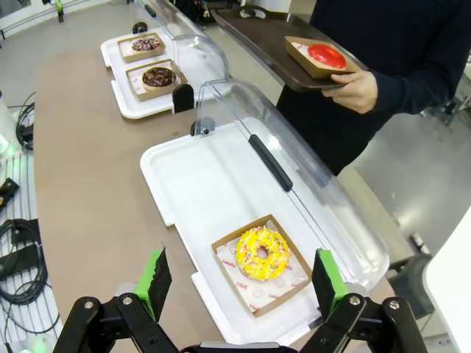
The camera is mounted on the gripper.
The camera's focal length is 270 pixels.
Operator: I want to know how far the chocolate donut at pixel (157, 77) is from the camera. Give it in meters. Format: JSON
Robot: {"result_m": 0.666}
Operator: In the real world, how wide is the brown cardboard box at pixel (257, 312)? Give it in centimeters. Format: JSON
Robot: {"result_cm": 13.2}
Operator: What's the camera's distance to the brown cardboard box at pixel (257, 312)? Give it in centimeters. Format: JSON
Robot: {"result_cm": 39.7}
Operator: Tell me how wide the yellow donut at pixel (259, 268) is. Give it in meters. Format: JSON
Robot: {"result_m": 0.091}
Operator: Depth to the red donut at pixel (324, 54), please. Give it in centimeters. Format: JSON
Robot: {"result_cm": 40.8}
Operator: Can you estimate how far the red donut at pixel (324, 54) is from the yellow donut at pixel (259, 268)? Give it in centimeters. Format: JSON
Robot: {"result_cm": 38.3}
